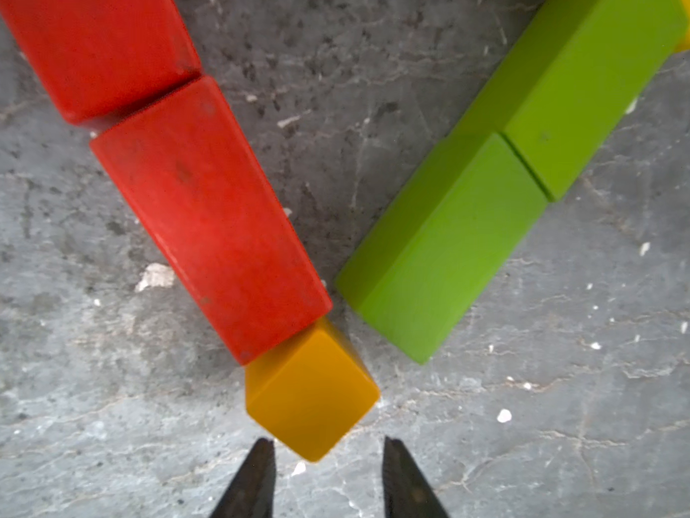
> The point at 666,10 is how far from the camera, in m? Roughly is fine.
0.10 meters.
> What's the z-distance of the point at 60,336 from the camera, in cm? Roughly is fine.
10 centimeters.
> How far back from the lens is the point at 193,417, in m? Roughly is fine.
0.12 meters.
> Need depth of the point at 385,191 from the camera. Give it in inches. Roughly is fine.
5 inches.
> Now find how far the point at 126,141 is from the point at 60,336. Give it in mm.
68 millimeters.
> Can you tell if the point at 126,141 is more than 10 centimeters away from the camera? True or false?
False.
